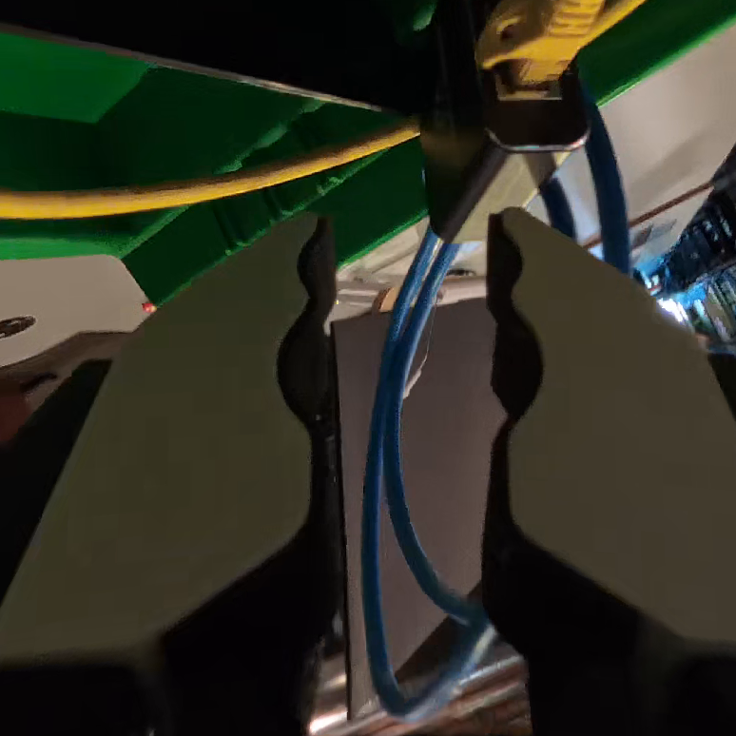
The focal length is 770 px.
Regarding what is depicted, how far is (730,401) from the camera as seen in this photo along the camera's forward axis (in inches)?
3.39

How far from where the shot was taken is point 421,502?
0.684 metres

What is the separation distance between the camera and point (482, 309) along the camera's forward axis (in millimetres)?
793

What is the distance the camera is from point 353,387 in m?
0.577

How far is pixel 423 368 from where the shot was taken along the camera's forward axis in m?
0.681

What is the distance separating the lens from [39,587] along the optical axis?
0.073m

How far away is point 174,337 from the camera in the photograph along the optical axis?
0.101 metres

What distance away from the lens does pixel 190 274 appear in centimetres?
29.7

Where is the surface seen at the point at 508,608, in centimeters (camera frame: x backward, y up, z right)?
(-8.2, -2.4, 1.5)

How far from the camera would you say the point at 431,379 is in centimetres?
69.3
